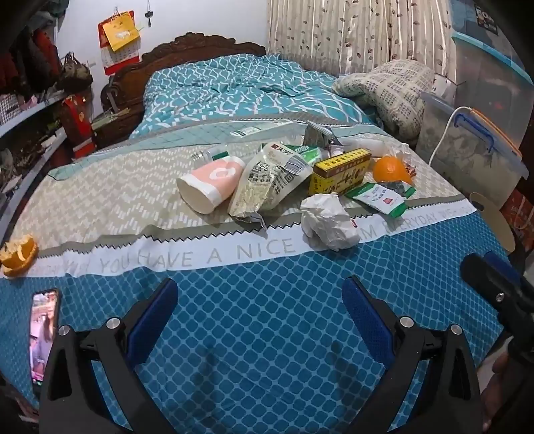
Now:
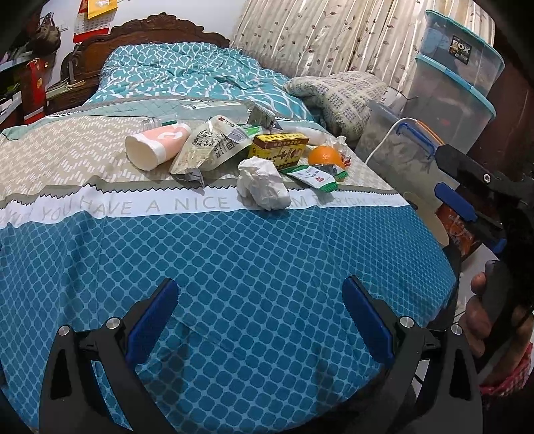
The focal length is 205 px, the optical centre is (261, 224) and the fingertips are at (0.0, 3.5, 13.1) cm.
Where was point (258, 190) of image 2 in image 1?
[325, 232]
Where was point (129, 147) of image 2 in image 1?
[181, 188]
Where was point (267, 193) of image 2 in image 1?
[334, 235]
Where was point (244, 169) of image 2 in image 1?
[307, 210]
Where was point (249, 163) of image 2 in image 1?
[312, 203]
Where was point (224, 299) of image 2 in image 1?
[289, 354]
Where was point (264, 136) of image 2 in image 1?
[324, 163]
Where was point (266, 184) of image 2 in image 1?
[333, 226]
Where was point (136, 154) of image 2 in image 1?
[190, 197]
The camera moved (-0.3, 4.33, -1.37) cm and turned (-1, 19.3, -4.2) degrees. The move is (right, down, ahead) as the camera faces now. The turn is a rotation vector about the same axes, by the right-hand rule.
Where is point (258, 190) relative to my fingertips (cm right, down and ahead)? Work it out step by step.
Match in image 1: (325, 232)
Lens distortion: small
With the camera's turn undone = (325, 232) rotated by (1, -19.3, 4.2) degrees = (253, 230)
Parallax in y = 230 - 190 = 40 px
Pixels from centre = 230 - 224 = 6 px
Depth = (focal length * move down - pixels from centre * move ahead) / parallax = (205 * 4.33 - 6 * (-1.37)) / 40 = (887.65 - (-8.22)) / 40 = 895.87 / 40 = 22.4 cm
Right of the camera = (x - centre x) * depth / focal length = (258 - 261) * 22.4 / 205 = -0.3 cm
Down from the camera = (y - centre y) * depth / focal length = (190 - 224) * 22.4 / 205 = -3.7 cm
Offset = (right, down, depth) - fingertips = (-0.3, -3.7, 22.4) - (0.0, 3.5, 13.1) = (-0.3, -7.2, 9.3) cm
Would closing now pinch that exact spot? no
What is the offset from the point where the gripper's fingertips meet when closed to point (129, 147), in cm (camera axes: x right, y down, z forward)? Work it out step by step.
Match in image 1: (181, 188)
Lens distortion: too large to triangulate
Depth by eye ≈ 22.4 cm
Right of the camera ≈ -18.1 cm
Down from the camera ≈ -10.6 cm
Offset = (right, down, depth) - fingertips = (-18.1, -10.6, 22.4) - (0.0, 3.5, 13.1) = (-18.1, -14.1, 9.3) cm
Would closing now pinch that exact spot? no
